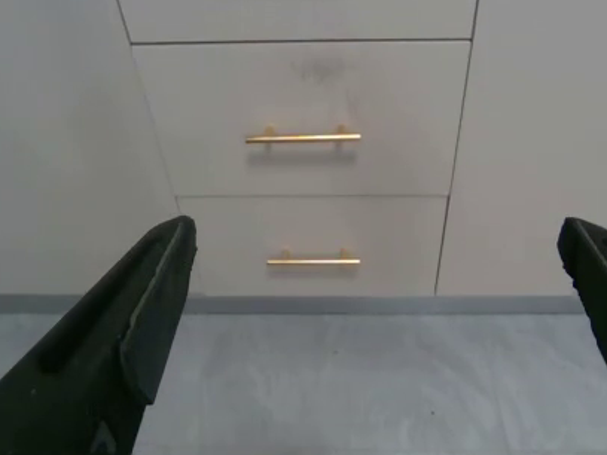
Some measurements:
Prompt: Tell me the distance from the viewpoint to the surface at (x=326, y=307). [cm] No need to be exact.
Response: around 95 centimeters

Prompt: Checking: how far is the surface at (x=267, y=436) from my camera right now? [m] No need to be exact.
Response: around 0.80 meters

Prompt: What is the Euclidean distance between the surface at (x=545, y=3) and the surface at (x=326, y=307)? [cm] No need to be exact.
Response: around 63 centimeters

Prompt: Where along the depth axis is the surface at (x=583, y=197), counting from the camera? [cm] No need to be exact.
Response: around 72 centimeters

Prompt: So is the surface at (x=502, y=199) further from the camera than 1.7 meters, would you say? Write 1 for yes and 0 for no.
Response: 0

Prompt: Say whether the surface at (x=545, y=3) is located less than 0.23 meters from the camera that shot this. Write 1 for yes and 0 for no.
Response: 0

